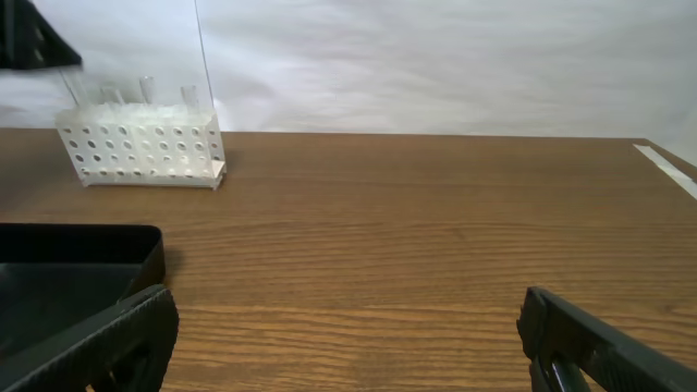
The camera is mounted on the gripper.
Input: the depth at the tray seen at column 77, row 271 (cm)? Answer in a sentence.
Output: Relative to the camera, the tray seen at column 77, row 271 sits at a depth of 32.9 centimeters.
Input: If we only count the gripper's forward direction, how far is the rack seen at column 142, row 147 from the fingertips (cm)? Answer in a sentence.
Output: The forward offset of the rack seen at column 142, row 147 from the gripper's fingertips along the tool axis is 31.6 centimeters.
Input: Checking alignment with the rack seen at column 142, row 147: does the arm go left or right? Answer in a sentence.
Output: Horizontally, the rack seen at column 142, row 147 is offset from the gripper to the left.
